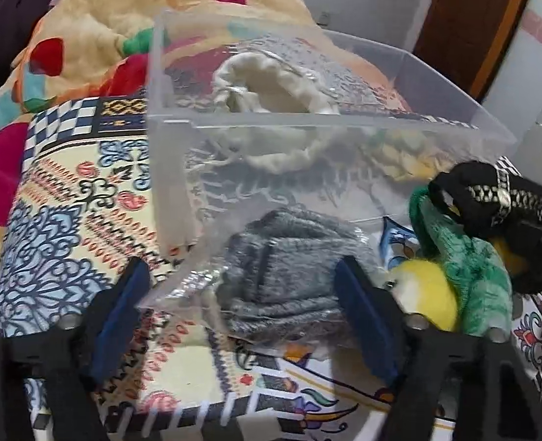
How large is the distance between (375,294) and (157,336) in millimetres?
86

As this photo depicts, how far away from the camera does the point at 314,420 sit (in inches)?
4.06

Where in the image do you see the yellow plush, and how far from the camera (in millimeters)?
[425, 292], 104 millimeters

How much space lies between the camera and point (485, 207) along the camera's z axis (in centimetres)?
12.0

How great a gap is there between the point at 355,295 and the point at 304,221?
3.9 cm

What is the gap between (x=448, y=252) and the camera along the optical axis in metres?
0.115

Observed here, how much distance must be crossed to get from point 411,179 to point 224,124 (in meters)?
0.121

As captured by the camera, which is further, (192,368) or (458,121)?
(458,121)

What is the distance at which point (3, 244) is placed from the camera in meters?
0.125

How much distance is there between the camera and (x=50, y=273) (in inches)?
4.48

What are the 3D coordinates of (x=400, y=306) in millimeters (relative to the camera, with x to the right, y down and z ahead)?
(39, 27, 83)

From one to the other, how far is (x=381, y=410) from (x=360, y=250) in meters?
0.075

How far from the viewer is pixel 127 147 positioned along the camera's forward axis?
18.0 cm

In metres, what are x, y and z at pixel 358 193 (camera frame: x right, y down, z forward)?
(0.046, -0.014, 0.155)

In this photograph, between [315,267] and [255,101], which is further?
[255,101]

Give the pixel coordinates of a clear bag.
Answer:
(283, 273)

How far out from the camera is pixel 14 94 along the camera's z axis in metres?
0.351

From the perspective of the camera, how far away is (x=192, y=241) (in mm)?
144
